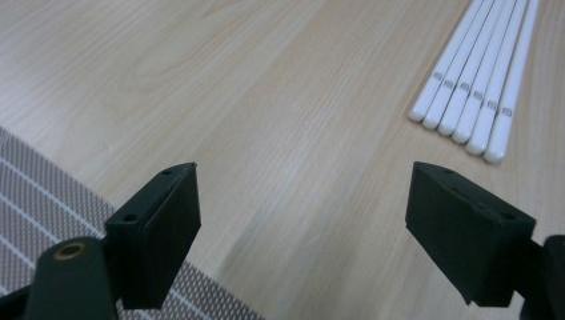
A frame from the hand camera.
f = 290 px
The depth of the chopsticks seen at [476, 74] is 16.8 cm.
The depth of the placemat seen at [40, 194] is 14.4 cm.
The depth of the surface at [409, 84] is 17.2 cm.
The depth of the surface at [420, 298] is 11.7 cm.
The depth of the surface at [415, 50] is 18.7 cm.
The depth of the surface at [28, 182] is 14.7 cm.
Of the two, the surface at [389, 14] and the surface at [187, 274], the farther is the surface at [389, 14].
